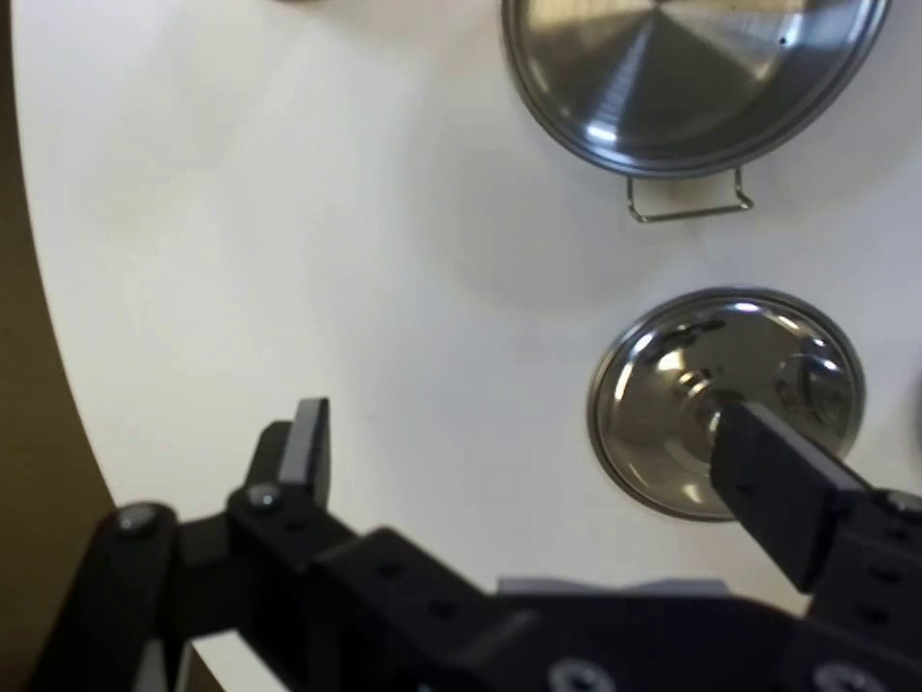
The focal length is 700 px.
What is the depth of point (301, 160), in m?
0.261
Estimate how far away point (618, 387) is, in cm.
26.4
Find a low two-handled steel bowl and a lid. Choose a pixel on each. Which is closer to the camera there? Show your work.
Low two-handled steel bowl: pixel (669, 85), depth: about 20.7 cm
Lid: pixel (734, 344), depth: about 24.8 cm
Compare the depths: 20.7 < 24.8
Closer to the camera: low two-handled steel bowl
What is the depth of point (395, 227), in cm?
26.3
